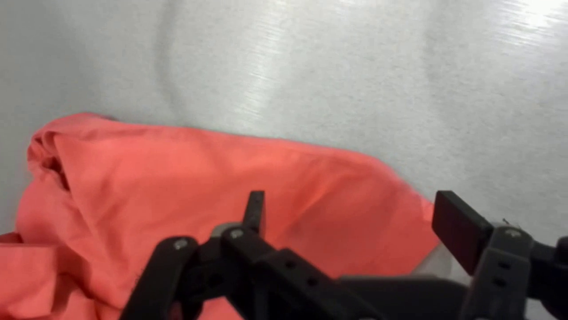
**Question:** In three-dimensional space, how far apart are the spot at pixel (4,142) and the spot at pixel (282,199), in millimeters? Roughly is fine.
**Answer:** 279 millimetres

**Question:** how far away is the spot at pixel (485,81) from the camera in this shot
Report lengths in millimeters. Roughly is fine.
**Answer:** Looks like 179 millimetres.

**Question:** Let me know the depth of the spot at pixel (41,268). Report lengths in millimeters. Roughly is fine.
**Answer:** Maybe 267 millimetres.

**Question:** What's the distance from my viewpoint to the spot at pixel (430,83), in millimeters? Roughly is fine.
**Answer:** It's about 187 millimetres away.

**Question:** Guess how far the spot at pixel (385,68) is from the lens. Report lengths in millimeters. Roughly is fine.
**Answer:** 193 millimetres from the camera.

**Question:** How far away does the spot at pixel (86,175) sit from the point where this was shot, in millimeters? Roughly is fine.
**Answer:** Looks like 250 millimetres.

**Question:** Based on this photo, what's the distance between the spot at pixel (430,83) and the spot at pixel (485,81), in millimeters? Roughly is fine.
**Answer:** It comes to 28 millimetres.

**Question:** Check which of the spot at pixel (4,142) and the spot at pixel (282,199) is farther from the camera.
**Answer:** The spot at pixel (4,142), I'd say.

